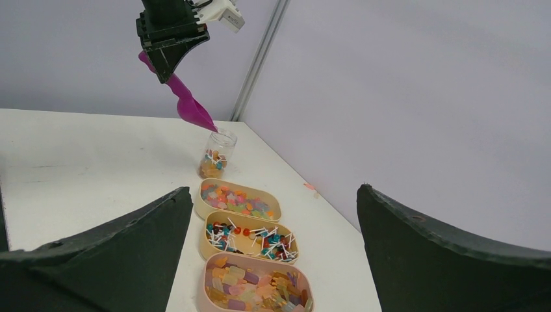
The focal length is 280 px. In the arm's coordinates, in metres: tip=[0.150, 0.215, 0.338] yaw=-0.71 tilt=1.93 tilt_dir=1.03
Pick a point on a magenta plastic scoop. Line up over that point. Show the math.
Magenta plastic scoop: at (192, 112)
Spot straight below the gripper: below the image
Gap right in the image: about -0.114 m
Gap up in the image: about 0.400 m
Image right, in the arm's axes = (cos(yaw), sin(yaw)) = (cos(-0.71), sin(-0.71)) = (0.758, -0.652)
Image up, in the arm's axes = (-sin(yaw), cos(yaw)) = (0.652, 0.758)
Move = gap right * image right + gap up * image up = -0.114 * (0.758, -0.652) + 0.400 * (0.652, 0.758) = (0.174, 0.378) m
New position = tip + move = (0.150, 0.215) + (0.174, 0.378) = (0.324, 0.593) m
Length of the move = sqrt(0.174^2 + 0.378^2) = 0.416 m
Already lined up (within 0.02 m)? 0.416 >= 0.02, so no
